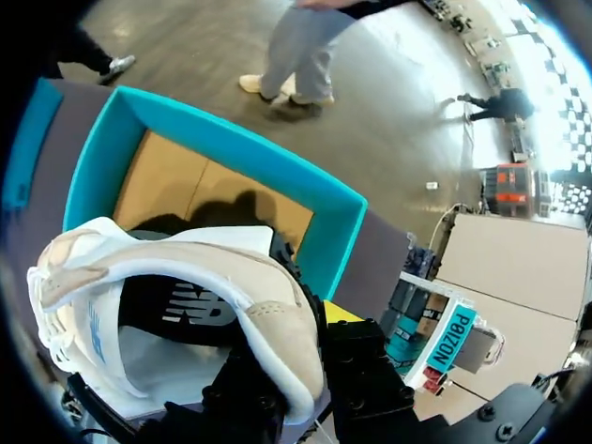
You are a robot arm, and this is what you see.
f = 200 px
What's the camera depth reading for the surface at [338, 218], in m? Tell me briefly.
About 0.284 metres.

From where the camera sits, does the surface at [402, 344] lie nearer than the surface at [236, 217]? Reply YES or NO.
NO

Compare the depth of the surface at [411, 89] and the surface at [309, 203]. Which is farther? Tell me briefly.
The surface at [411, 89] is further.

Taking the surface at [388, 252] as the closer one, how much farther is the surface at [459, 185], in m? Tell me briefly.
1.478 metres farther.

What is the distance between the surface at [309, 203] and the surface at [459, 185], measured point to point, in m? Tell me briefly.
Roughly 2.719 metres in a straight line.

